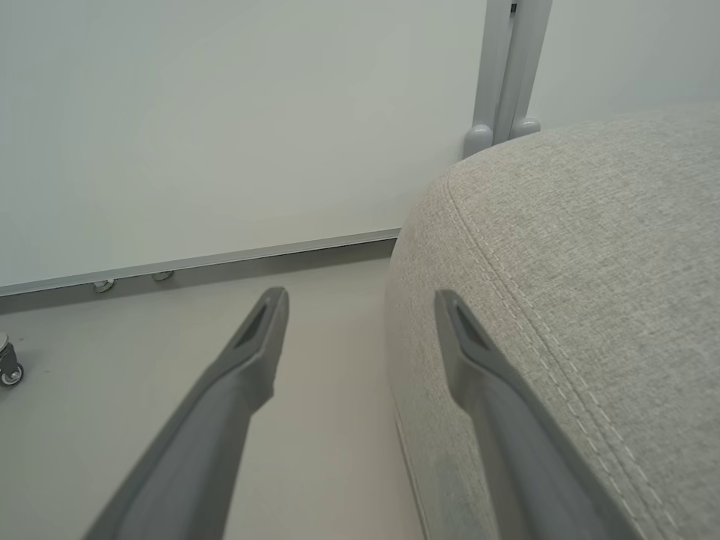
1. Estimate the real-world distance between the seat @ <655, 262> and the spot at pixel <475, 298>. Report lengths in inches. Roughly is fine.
About 3 inches
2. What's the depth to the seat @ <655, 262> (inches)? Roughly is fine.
About 6 inches
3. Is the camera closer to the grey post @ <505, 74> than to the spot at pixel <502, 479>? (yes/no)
No
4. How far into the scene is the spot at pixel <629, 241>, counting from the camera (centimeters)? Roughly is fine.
About 16 centimeters
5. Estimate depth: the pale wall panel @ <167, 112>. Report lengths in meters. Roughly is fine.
About 0.45 meters
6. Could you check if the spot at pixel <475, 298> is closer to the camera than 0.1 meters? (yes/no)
No
